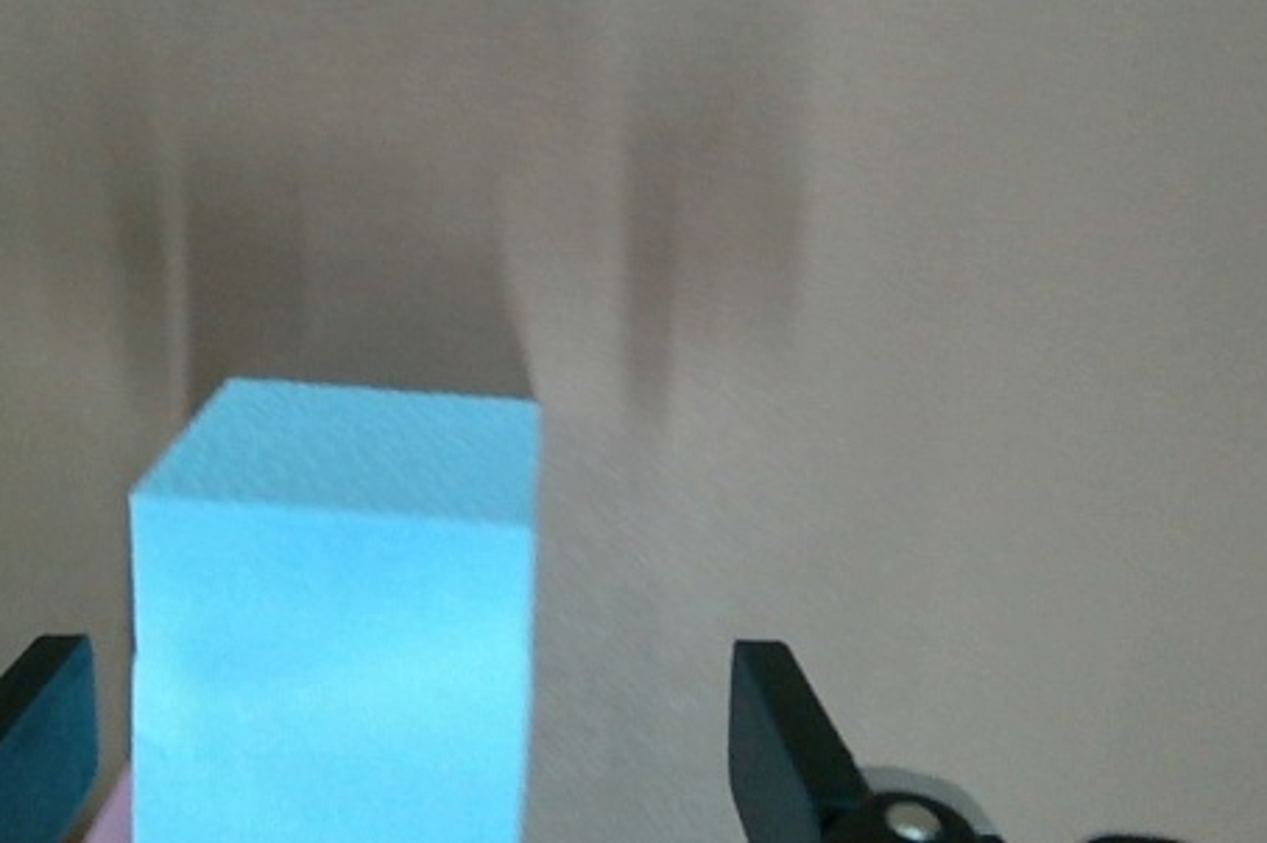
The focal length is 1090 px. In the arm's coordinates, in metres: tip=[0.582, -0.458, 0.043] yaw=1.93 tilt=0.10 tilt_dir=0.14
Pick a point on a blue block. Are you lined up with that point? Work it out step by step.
Blue block: at (339, 632)
Going straight down, the gripper lands at: (412, 702)
Gap right in the picture ≈ -0.008 m
Gap up in the picture ≈ 0.019 m
Picture right, in the arm's axes = (cos(yaw), sin(yaw)) = (cos(1.93), sin(1.93)) = (-0.352, 0.936)
Picture up, in the arm's axes = (-sin(yaw), cos(yaw)) = (-0.936, -0.352)
Move = gap right × picture right + gap up × picture up = -0.008 × (-0.352, 0.936) + 0.019 × (-0.936, -0.352) = (-0.015, -0.014) m
Goal = tip + move = (0.582, -0.458) + (-0.015, -0.014) = (0.567, -0.472) m
Distance to move = √((-0.015)² + (-0.014)²) = 0.021 m
Lined up (within 0.02 m)? 0.021 ≥ 0.02, so no
